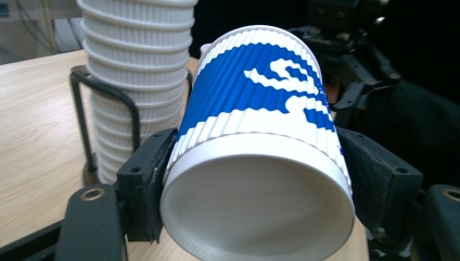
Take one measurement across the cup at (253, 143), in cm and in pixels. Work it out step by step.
Physical size ≈ 5.1 cm
Edge pixels: (176, 143), (339, 143)
Size in the image = 339 − 176 = 163 px
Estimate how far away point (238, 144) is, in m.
0.06
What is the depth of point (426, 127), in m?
0.29
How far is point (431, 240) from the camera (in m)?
0.06
